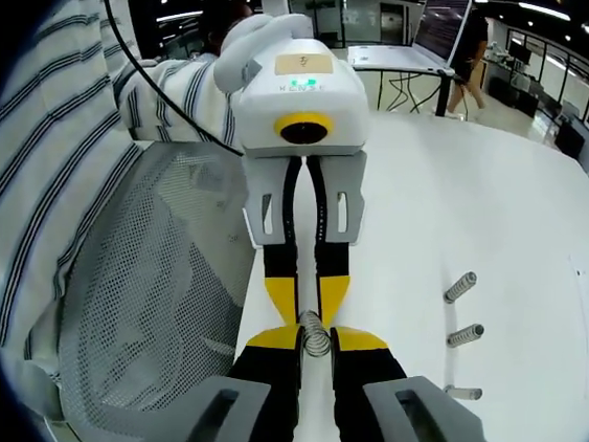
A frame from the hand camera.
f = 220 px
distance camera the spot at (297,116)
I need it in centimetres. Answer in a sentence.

The spot at (297,116) appears at a camera distance of 8.6 cm.

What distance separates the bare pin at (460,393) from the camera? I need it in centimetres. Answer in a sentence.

The bare pin at (460,393) lies at roughly 10.7 cm from the camera.

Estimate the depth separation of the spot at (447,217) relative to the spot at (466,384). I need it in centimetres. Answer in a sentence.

The extra depth of the spot at (447,217) over the spot at (466,384) is 13.8 cm.

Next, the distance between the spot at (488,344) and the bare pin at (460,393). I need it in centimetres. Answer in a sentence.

Going straight from the spot at (488,344) to the bare pin at (460,393) covers 8.5 cm.

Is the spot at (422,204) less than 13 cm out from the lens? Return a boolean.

False

